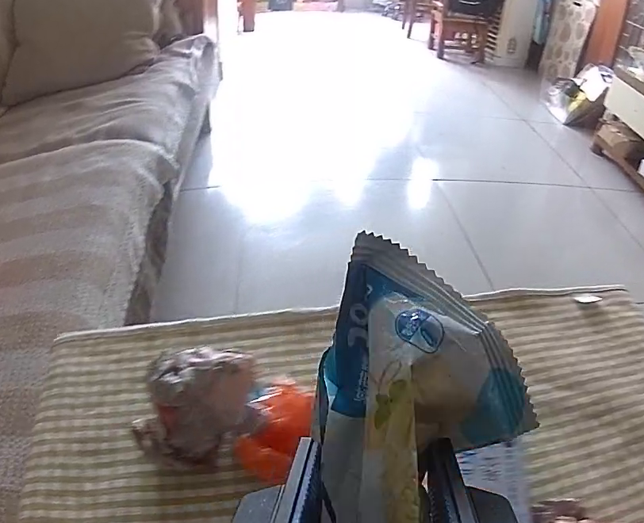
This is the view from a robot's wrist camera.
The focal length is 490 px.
- Estimate depth: the point at (x=265, y=88).
- 221 centimeters.
- Estimate the distance that separates the point at (x=467, y=261) and the striped table seen at (x=612, y=373).
- 86 centimeters.
- Report the depth value at the point at (x=266, y=128).
- 180 centimeters.
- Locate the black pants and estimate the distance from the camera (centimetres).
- Not visible.
